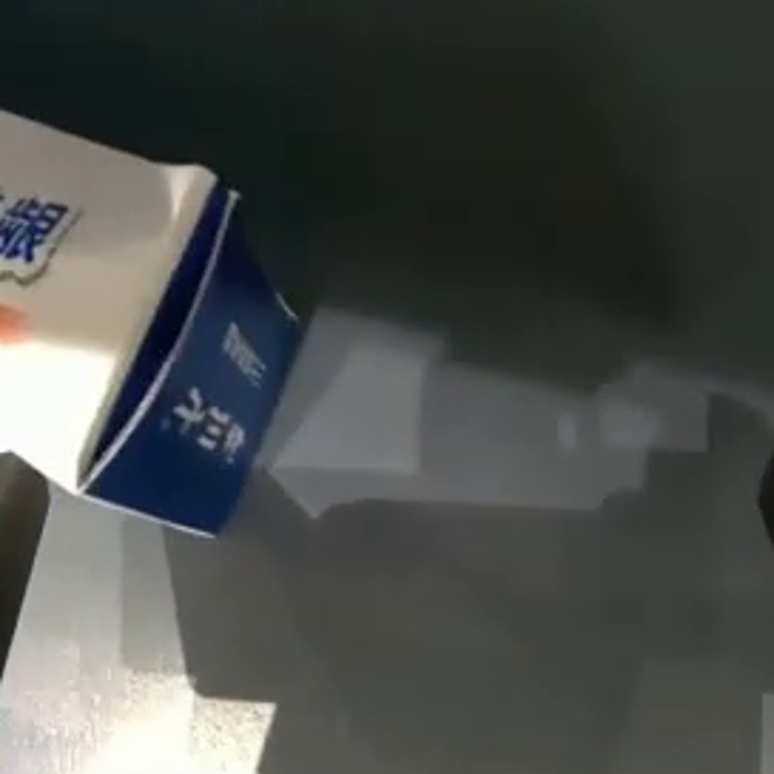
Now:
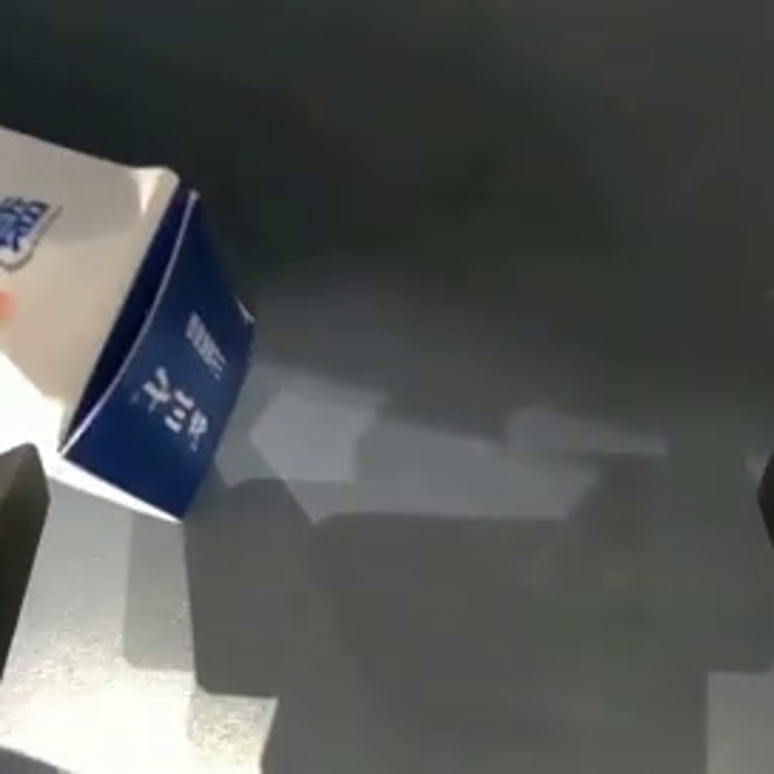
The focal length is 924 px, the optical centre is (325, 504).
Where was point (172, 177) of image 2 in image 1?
[208, 176]
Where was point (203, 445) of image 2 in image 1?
[241, 456]
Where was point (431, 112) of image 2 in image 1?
[496, 89]
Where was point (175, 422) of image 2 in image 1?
[209, 440]
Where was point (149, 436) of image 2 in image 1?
[180, 458]
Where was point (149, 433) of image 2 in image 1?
[180, 455]
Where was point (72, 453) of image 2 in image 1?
[96, 485]
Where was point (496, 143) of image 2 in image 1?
[568, 125]
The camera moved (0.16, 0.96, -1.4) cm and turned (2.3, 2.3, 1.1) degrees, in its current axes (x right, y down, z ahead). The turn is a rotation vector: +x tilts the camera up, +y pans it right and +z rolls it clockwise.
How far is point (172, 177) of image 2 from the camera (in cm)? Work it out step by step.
Match in image 1: (208, 176)
Lens distortion: small
Without the rotation = (208, 176) rotated by (-2.3, -2.3, -1.1) degrees = (166, 218)
Shift in y = 218 - 177 = 41 px
Pixels from centre = 218 - 504 = -286 px
Depth = (focal length * move down - pixels from centre * move ahead) / shift = (924 * 0.96 - (-286) * (-1.4)) / 41 = (887.04 - 400.4) / 41 = 486.64 / 41 = 11.9 cm
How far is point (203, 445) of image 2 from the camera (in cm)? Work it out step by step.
Match in image 1: (241, 456)
Lens distortion: small
Without the rotation = (241, 456) rotated by (-2.3, -2.3, -1.1) degrees = (203, 495)
Shift in y = 495 - 445 = 50 px
Pixels from centre = 495 - 504 = -9 px
Depth = (focal length * move down - pixels from centre * move ahead) / shift = (924 * 0.96 - (-9) * (-1.4)) / 50 = (887.04 - 12.6) / 50 = 874.44 / 50 = 17.5 cm
